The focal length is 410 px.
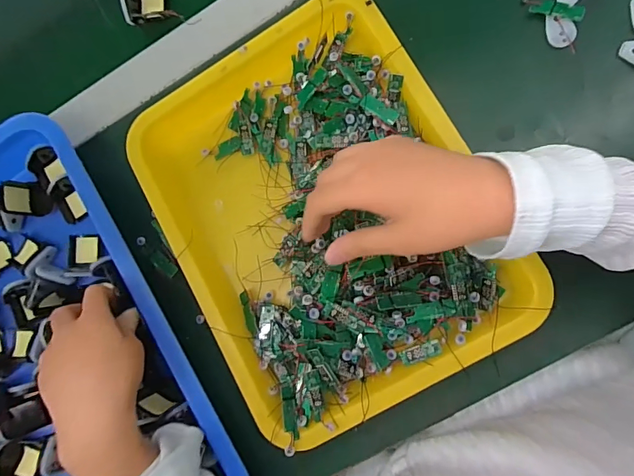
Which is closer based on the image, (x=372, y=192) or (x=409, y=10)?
(x=372, y=192)

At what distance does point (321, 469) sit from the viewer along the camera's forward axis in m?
0.390

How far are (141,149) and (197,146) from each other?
0.167 ft

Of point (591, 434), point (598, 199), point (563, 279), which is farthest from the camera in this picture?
point (563, 279)

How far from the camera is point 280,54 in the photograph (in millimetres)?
373

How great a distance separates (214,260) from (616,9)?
1.360 ft

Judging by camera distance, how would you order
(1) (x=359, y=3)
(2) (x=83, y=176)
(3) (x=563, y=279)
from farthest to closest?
(2) (x=83, y=176)
(1) (x=359, y=3)
(3) (x=563, y=279)

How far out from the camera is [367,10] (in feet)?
1.129

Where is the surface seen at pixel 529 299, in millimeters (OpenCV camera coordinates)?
(165, 48, 310)

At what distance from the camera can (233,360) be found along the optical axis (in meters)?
0.358

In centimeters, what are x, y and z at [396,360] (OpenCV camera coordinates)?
(6.7, 10.2, 33.9)

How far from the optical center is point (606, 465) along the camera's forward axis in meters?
0.213

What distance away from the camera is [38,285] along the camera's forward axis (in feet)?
1.381

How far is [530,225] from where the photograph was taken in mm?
198

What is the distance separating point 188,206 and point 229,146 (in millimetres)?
68

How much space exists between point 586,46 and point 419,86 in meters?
0.147

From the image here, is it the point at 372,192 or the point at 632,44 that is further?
the point at 632,44

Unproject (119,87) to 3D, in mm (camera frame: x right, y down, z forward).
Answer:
(-204, -156, 426)

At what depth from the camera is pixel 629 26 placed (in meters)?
0.323

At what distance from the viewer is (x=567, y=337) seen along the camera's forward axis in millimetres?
319

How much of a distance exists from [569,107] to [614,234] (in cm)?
16.6

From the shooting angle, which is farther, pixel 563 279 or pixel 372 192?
pixel 563 279

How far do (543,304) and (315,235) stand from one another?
0.185m
